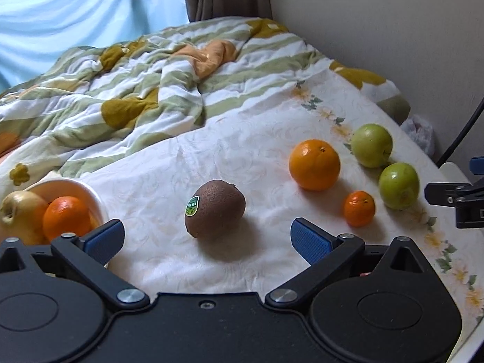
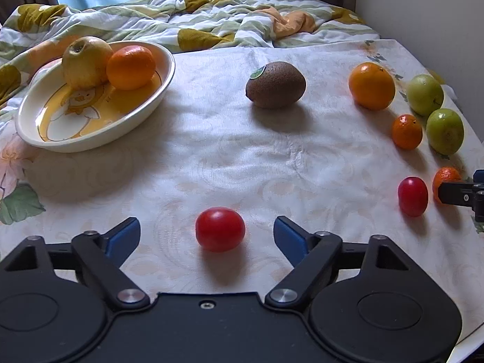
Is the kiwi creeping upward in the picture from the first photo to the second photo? yes
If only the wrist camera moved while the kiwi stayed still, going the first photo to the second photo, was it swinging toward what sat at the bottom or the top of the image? the bottom
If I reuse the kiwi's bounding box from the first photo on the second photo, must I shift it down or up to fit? up
